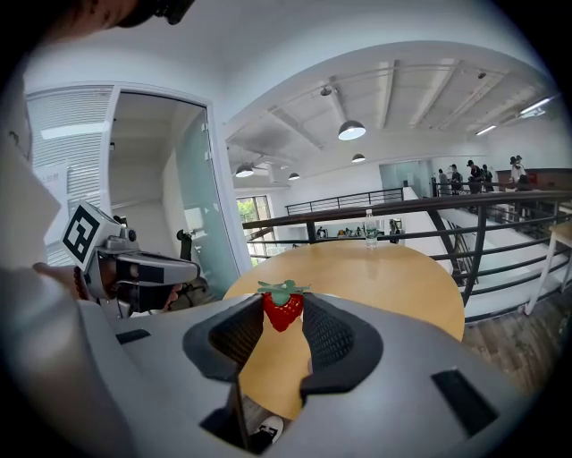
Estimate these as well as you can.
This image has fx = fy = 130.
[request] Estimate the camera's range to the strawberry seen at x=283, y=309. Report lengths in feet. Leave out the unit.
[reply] 0.3
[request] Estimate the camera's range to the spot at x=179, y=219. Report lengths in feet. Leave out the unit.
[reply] 7.3
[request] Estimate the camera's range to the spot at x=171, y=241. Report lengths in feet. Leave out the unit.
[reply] 10.2
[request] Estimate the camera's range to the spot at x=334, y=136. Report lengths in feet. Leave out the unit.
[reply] 15.8
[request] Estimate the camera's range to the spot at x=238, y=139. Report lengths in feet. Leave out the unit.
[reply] 12.2
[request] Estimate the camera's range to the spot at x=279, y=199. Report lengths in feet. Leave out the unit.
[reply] 24.1
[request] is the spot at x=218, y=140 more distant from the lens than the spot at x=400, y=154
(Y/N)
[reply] N
